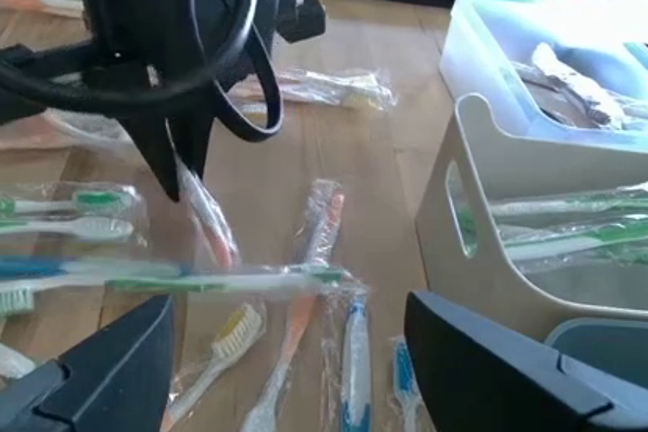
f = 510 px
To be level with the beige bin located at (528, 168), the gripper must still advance 19.9 cm.
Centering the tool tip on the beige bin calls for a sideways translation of 15.4 cm to the right.
